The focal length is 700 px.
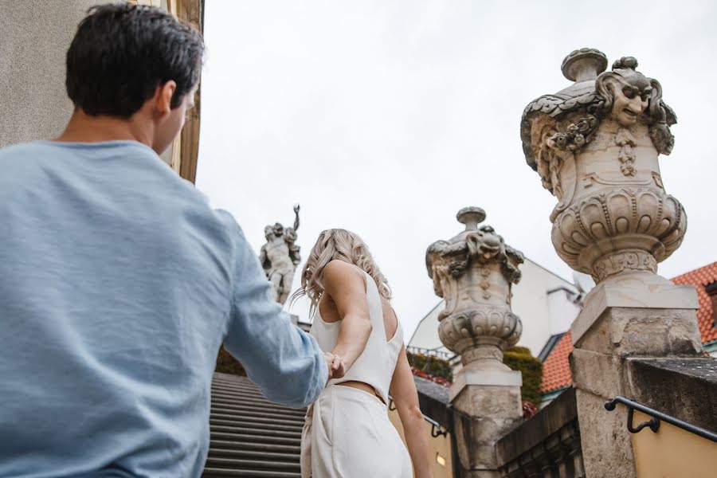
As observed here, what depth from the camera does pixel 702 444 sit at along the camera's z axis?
9.04 ft

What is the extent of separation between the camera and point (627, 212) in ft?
12.5

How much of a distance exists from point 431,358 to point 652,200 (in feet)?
65.3

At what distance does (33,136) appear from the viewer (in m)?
4.00

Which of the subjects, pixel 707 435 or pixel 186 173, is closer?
pixel 707 435

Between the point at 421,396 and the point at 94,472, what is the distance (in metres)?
6.32

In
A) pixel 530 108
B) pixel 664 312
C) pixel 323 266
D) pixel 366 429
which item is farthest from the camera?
pixel 530 108

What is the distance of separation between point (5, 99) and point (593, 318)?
3.30 metres

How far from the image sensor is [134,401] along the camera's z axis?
945 mm

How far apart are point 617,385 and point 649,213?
984mm

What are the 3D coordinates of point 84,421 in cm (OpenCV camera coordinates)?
(-36, 24, 92)

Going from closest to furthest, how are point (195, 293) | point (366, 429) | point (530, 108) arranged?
point (195, 293), point (366, 429), point (530, 108)

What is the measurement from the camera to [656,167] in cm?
411

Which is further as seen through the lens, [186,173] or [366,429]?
[186,173]

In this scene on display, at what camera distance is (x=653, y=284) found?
146 inches

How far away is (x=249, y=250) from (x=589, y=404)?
10.1ft

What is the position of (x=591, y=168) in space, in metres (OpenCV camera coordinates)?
(1.38, -0.42, 4.11)

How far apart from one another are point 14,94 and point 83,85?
2883 mm

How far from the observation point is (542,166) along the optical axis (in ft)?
15.0

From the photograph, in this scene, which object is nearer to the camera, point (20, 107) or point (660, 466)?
point (660, 466)

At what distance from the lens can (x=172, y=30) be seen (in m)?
1.21

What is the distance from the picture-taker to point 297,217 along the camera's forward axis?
1989 cm

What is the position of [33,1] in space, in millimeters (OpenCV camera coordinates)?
(-1852, -1353, 3957)
